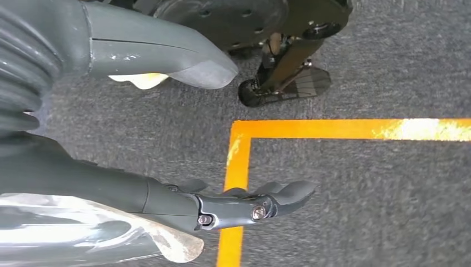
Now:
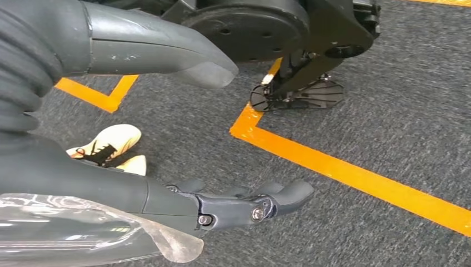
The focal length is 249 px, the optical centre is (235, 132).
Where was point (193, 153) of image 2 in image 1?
[190, 157]
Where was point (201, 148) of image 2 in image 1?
[198, 151]
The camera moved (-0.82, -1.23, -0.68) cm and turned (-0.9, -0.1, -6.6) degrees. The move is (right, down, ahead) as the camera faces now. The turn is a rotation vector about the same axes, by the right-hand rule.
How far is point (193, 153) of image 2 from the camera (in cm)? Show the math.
In image 1: (190, 157)
Lens distortion: small
Corrected for the turn = (190, 157) rotated by (0.9, 0.1, 6.6) degrees = (188, 148)
Disparity in x = 188 − 193 = -5 px, too small to triangulate
Estimated depth ≈ 50.5 cm
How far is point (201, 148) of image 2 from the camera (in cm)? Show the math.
In image 1: (198, 151)
Lens distortion: small
Corrected for the turn = (198, 151) rotated by (0.9, 0.1, 6.6) degrees = (197, 143)
Disparity in y = 143 − 148 = -5 px, too small to triangulate
Estimated depth ≈ 50.4 cm
